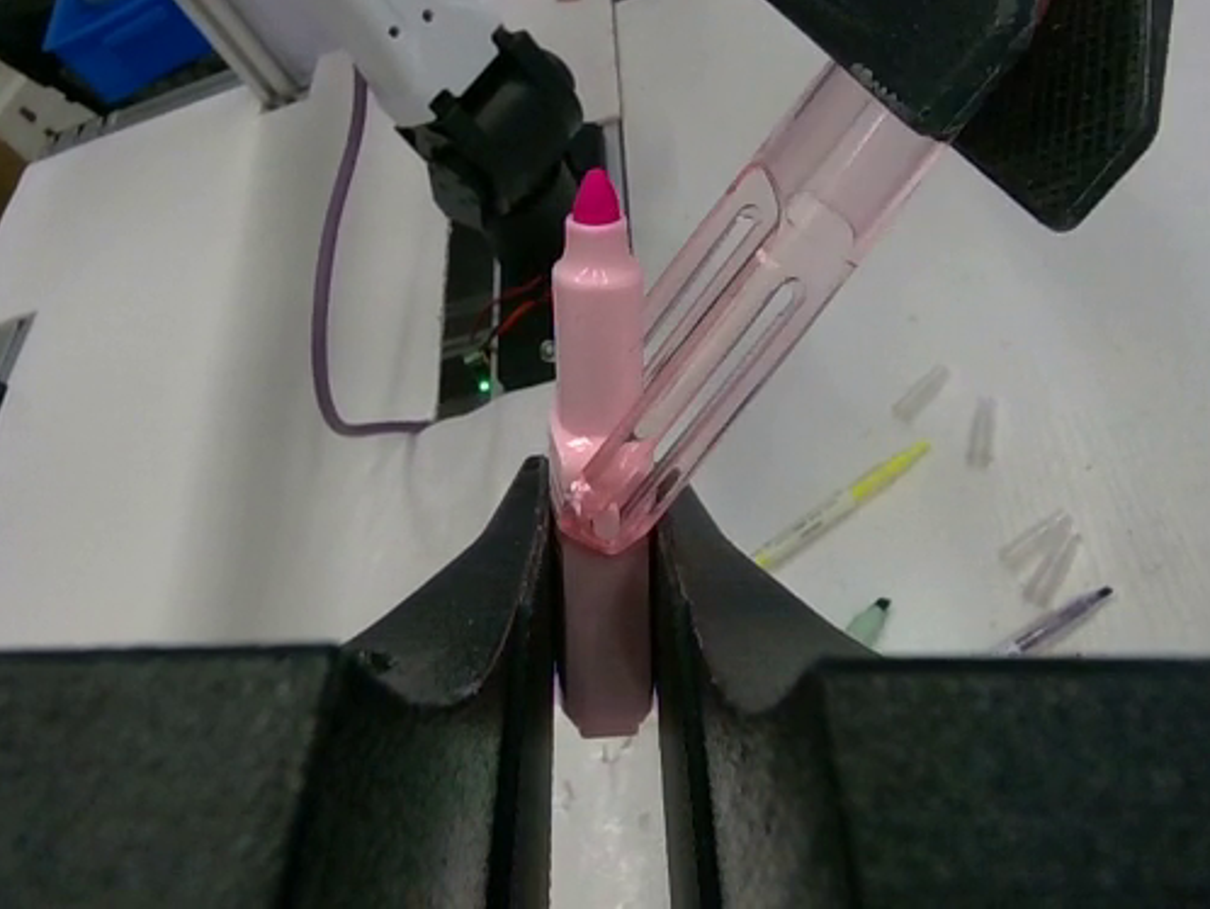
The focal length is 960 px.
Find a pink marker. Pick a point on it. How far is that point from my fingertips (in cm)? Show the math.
Where the fingertips would meet: pixel (610, 455), depth ~ 14.9 cm
Pink marker: pixel (596, 278), depth ~ 10.9 cm
Forward = object depth - fingertip depth = 10.9 - 14.9 = -4.0 cm
Right of the fingertips ~ -0.1 cm
Down from the fingertips ~ -2.5 cm
Distance = sqrt(forward**2 + right**2 + down**2) = sqrt((-4.0)**2 + (-0.1)**2 + (-2.5)**2) = 4.7 cm
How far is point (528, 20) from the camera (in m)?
0.746
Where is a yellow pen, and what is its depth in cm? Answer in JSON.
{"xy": [839, 506], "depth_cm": 44.2}
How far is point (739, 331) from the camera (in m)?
0.110
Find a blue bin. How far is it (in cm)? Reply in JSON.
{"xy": [132, 40], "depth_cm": 97.9}
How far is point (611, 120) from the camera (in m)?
0.652
